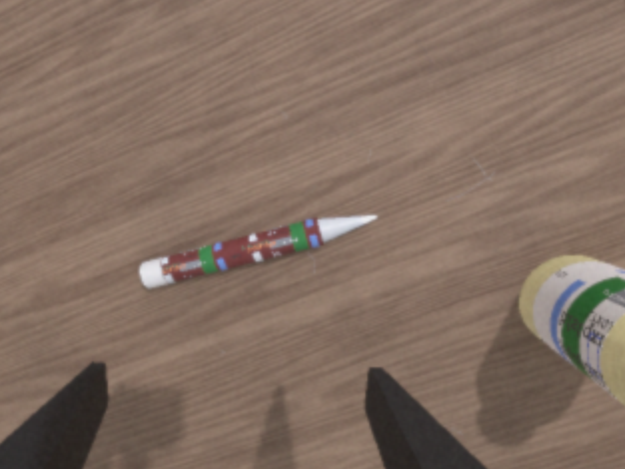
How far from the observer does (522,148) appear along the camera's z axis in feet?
0.822

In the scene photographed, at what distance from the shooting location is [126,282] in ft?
0.848

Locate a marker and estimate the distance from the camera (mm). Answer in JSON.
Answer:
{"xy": [246, 250], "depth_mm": 241}

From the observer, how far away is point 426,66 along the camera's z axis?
0.242 m

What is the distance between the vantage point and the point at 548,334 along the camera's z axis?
23.8cm

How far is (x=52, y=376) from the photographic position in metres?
0.268

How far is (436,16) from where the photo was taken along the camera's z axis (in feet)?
0.780

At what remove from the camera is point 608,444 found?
0.920 feet
